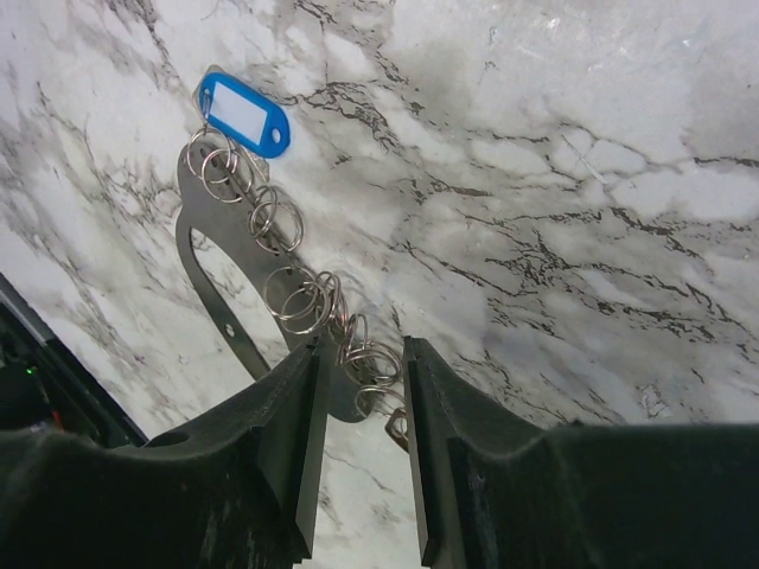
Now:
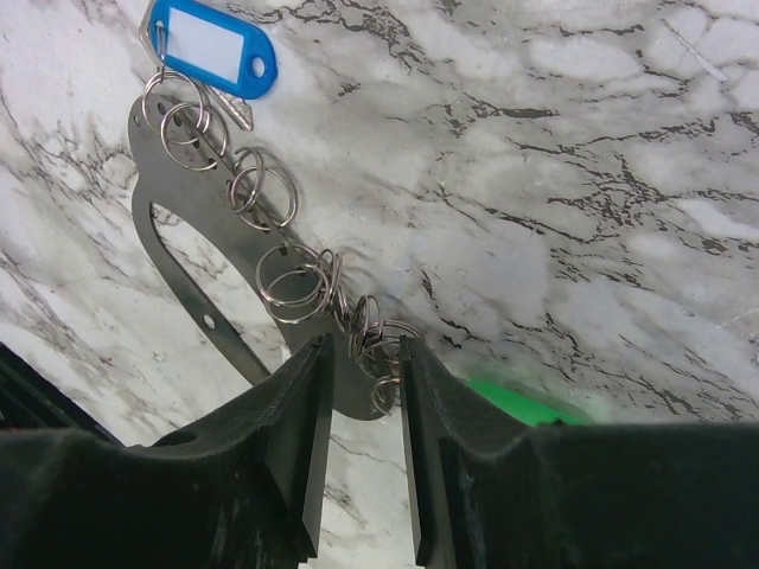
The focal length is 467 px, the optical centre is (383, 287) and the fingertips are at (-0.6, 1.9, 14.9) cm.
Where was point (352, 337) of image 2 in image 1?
[340, 346]
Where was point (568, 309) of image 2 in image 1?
[501, 349]
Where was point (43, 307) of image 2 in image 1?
[93, 308]
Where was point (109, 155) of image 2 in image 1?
[161, 190]
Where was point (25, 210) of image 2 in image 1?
[90, 225]
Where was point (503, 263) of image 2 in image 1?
[452, 306]
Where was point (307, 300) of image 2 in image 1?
[306, 312]
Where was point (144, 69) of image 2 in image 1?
[194, 127]
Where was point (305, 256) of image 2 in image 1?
[306, 277]
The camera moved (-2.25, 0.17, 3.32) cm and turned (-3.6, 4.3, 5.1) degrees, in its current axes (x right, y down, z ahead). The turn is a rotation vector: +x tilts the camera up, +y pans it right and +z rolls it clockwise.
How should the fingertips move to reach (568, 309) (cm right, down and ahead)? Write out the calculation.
In image 1: (501, 349)
Lens distortion: small
Corrected for the turn = (501, 349) rotated by (3.6, -4.3, -5.1) degrees = (467, 310)
Parallax in x = 467 − 568 = -101 px
Pixels from centre = 467 − 383 = 84 px
Depth = (focal length × move right − pixels from centre × move ahead) / parallax = (467 × (-2.25) − 84 × 3.32) / (-101) = (-1050.75 − 278.88) / (-101) = -1329.63 / (-101) = 13.2 cm
Right of the camera = (x − centre x) × depth / focal length = (568 − 383) × 13.2 / 467 = 5.2 cm
Down from the camera = (y − centre y) × depth / focal length = (309 − 287) × 13.2 / 467 = 0.6 cm
From the fingertips = (right, down, depth) − fingertips = (5.2, 0.6, 13.2) − (-0.6, 1.9, 14.9) = (5.8, -1.3, -1.7) cm
Between the fingers? no
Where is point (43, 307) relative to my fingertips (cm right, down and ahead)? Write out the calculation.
In image 1: (93, 308)
Lens distortion: small
Corrected for the turn = (93, 308) rotated by (3.6, -4.3, -5.1) degrees = (45, 308)
Parallax in x = 45 − 43 = 2 px, too small to triangulate
Estimated depth ≈ 29.2 cm
Right of the camera ≈ -21.6 cm
Down from the camera ≈ 1.3 cm
From the fingertips = (right, down, depth) − fingertips = (-21.6, 1.3, 29.2) − (-0.6, 1.9, 14.9) = (-21.0, -0.6, 14.3) cm
Between the fingers? no
